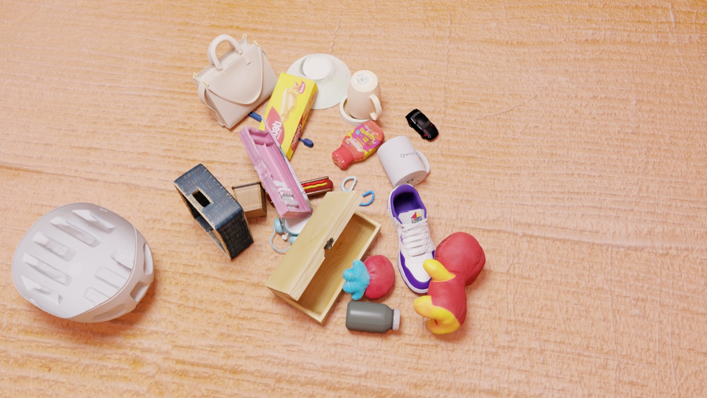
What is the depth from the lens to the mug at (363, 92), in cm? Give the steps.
Edge pixels: (363, 69), (363, 120)
Real span parallel to the image plane ≈ 12.0 cm
Span in the image = 120 − 69 = 51 px
Focal length ≈ 510 px
Distance from the camera = focal length × real span / span in the image = 510 × 12.0 / 51 = 120.0 cm
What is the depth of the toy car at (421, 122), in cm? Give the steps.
Edge pixels: (409, 112), (435, 138)
Real span parallel to the image plane ≈ 9.1 cm
Span in the image = √((435 − 409)² + (138 − 112)²) = 37 px
Distance from the camera = focal length × real span / span in the image = 510 × 9.1 / 37 = 125.4 cm
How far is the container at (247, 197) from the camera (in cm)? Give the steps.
Edge pixels: (247, 183), (254, 218)
Real span parallel to the image plane ≈ 7.9 cm
Span in the image = √((254 − 247)² + (218 − 183)²) = 36 px
Distance from the camera = focal length × real span / span in the image = 510 × 7.9 / 36 = 111.9 cm
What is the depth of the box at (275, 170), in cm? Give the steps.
Edge pixels: (250, 126), (299, 218)
Real span parallel to the image plane ≈ 22.7 cm
Span in the image = √((299 − 250)² + (218 − 126)²) = 104 px
Distance from the camera = focal length × real span / span in the image = 510 × 22.7 / 104 = 111.3 cm
